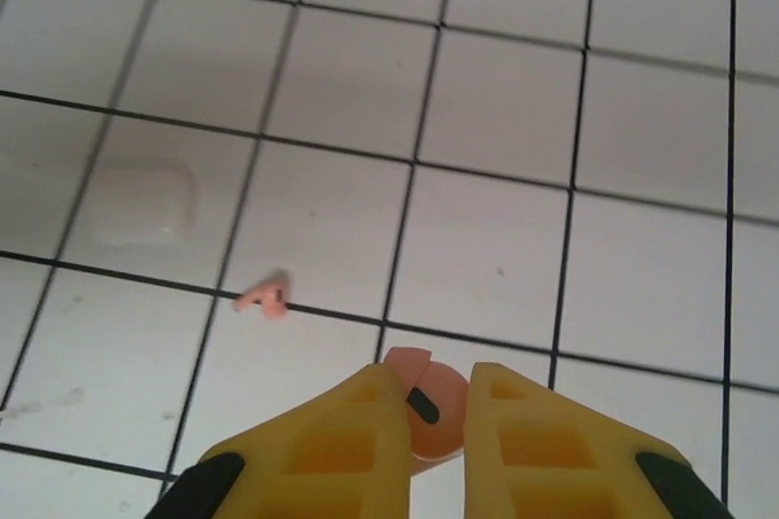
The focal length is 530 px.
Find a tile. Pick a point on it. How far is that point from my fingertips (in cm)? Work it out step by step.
Where the fingertips would meet: pixel (436, 398), depth: about 9.3 cm
Tile: pixel (503, 95), depth: about 34.6 cm
Forward = object depth - fingertip depth = 34.6 - 9.3 = 25.3 cm
Right of the fingertips: about 4.9 cm
Down from the fingertips: about -10.4 cm
Distance = sqrt(forward^2 + right^2 + down^2) = sqrt(25.3^2 + 4.9^2 + (-10.4)^2) = 27.8 cm
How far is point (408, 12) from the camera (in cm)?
36.2
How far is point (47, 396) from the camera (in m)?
0.293
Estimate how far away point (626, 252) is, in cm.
32.0
